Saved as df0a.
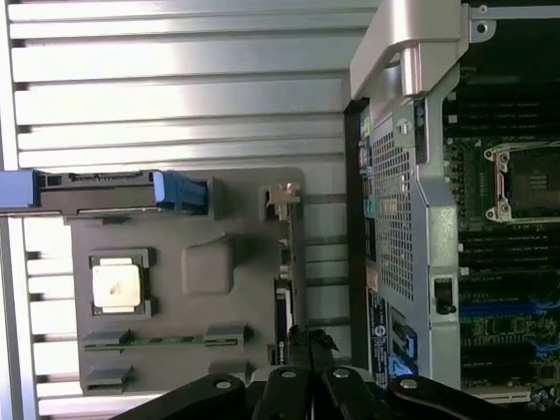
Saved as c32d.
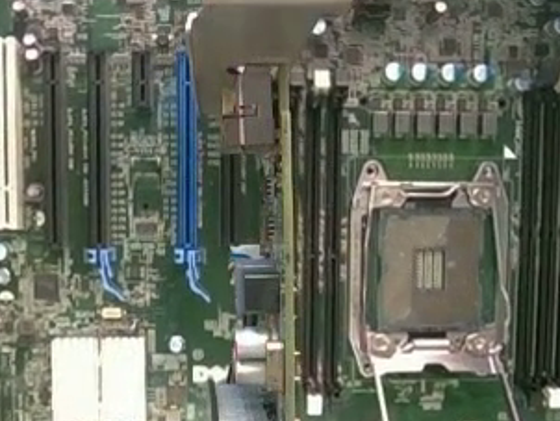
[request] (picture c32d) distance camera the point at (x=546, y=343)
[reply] 36.1 centimetres
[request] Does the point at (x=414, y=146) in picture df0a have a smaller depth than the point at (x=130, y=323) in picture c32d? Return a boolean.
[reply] True
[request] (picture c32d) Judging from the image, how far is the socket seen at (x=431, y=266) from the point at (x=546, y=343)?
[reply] 6.8 centimetres
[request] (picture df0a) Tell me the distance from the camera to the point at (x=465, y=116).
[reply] 35.6 centimetres
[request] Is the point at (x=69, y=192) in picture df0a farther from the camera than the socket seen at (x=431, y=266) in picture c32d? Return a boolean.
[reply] False
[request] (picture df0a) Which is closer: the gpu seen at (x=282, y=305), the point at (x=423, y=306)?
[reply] The point at (x=423, y=306)
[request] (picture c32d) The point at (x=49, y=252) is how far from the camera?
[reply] 33.6 centimetres
